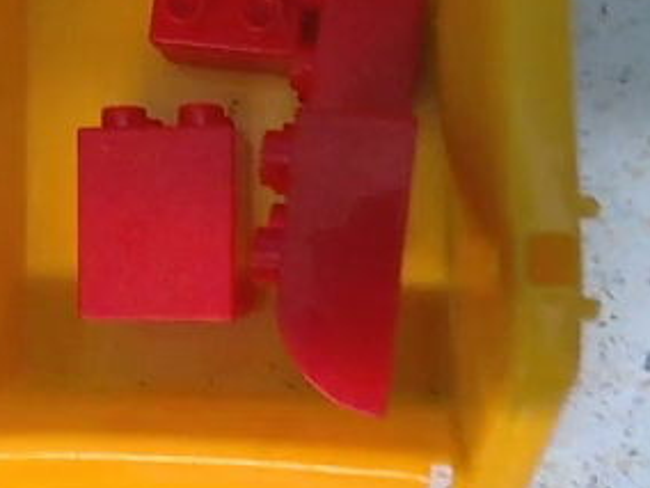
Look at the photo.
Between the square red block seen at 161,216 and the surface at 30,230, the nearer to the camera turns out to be the square red block seen at 161,216.
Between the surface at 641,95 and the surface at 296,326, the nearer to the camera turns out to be the surface at 296,326.
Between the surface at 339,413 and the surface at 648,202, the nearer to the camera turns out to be the surface at 339,413.
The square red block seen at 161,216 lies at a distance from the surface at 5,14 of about 65 mm.
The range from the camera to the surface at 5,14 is 199 mm.
